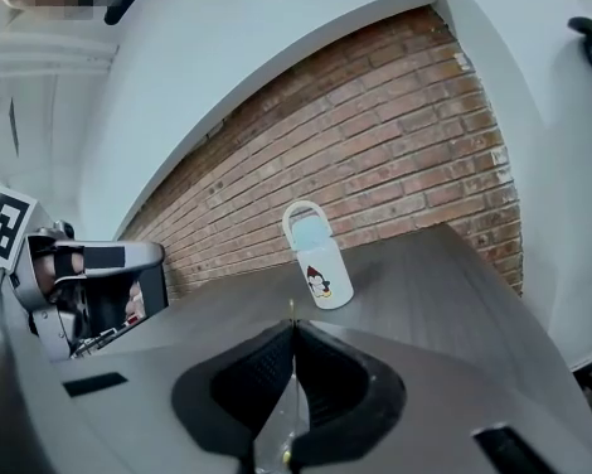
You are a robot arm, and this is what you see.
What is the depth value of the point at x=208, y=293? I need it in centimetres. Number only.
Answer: 80.6
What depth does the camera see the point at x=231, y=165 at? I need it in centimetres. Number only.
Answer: 77.5
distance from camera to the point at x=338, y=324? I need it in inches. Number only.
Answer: 12.2
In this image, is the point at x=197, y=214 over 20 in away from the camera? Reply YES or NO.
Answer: YES
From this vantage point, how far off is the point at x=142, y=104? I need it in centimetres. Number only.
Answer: 75.3
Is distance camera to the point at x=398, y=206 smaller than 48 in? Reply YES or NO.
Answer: YES
